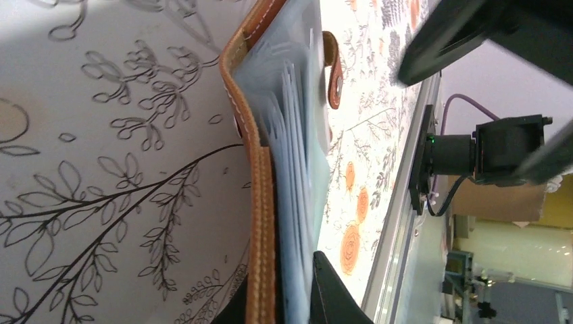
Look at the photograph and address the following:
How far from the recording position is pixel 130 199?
81 mm

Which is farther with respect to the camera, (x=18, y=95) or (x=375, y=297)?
(x=375, y=297)

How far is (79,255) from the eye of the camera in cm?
7.1

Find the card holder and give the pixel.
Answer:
(260, 202)

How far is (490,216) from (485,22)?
94.4cm

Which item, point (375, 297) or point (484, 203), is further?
point (484, 203)

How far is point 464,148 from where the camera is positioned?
1.349 feet

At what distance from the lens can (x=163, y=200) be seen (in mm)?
90

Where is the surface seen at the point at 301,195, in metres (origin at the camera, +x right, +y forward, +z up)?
(0.003, 0.075, -0.009)

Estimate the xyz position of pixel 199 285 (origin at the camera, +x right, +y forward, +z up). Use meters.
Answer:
(-0.031, 0.102, -0.044)

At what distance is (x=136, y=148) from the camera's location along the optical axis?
0.270 feet

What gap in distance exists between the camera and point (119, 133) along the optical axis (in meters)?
0.078

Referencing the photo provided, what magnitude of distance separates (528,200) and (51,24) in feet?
3.356

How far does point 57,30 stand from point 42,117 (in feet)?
0.067

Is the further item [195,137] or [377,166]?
[377,166]

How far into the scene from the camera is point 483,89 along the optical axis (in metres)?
0.661

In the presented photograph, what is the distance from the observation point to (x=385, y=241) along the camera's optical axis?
0.308m

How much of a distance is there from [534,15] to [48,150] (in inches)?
6.89
